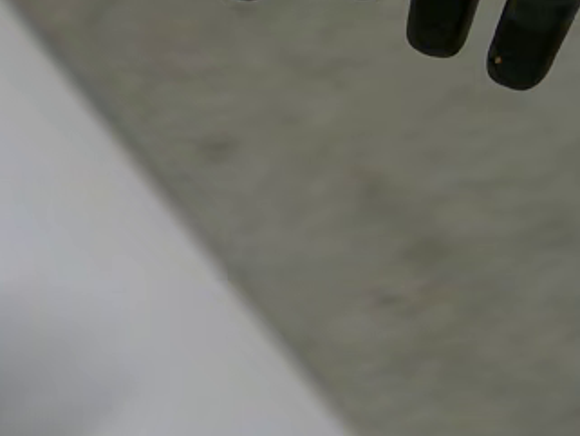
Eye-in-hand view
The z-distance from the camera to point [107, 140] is 63.9 centimeters.
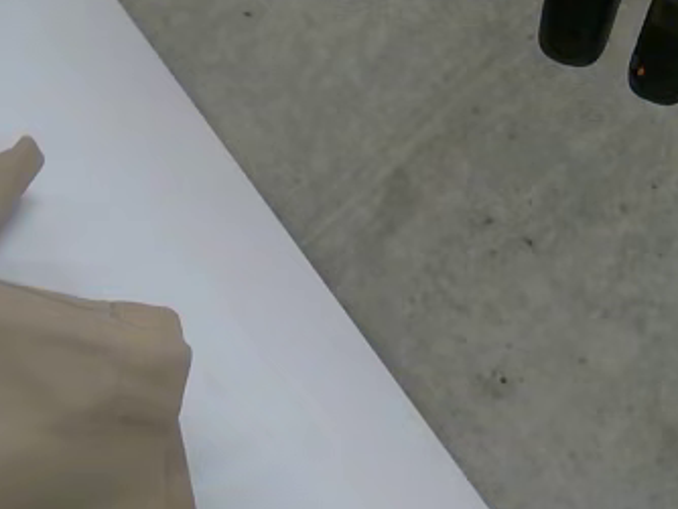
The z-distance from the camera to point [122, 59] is 74.5 centimeters.
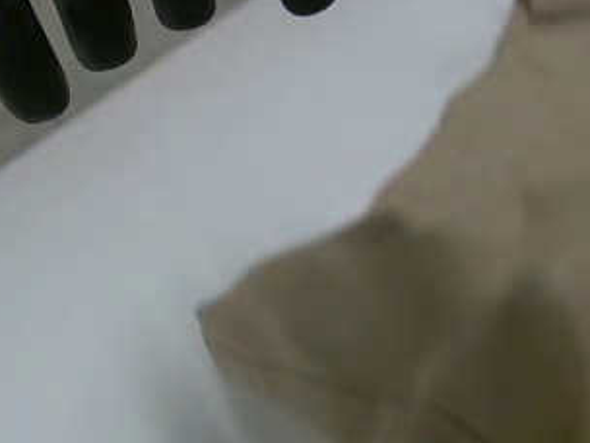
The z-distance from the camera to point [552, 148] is 34.2 centimeters.
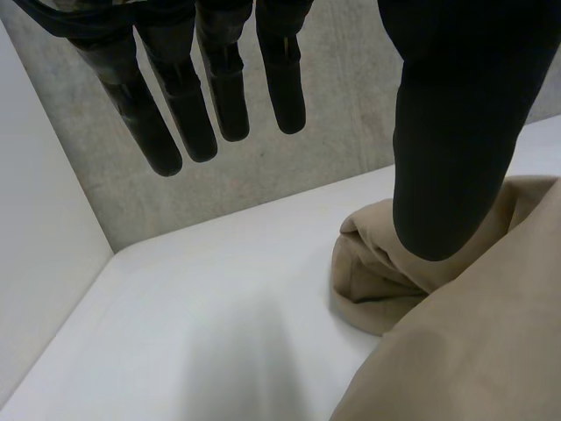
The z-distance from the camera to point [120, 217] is 70.3 centimeters.
